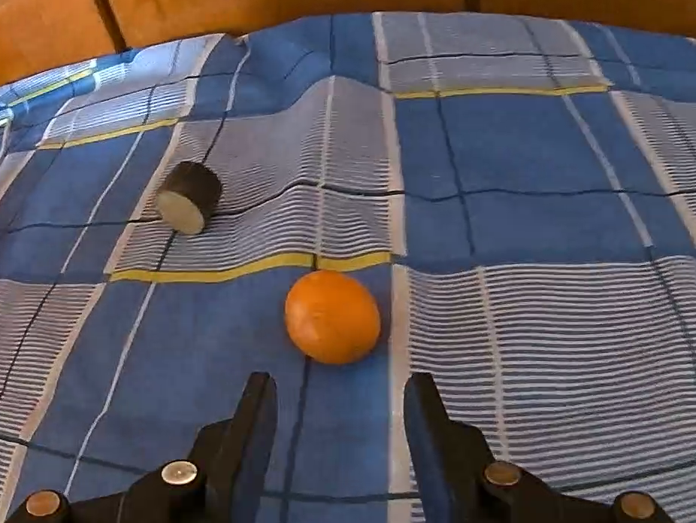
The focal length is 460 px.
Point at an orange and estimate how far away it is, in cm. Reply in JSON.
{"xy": [331, 312], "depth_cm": 17.6}
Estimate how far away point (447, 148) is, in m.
0.272
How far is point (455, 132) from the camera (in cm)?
28.1
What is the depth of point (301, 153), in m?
0.266
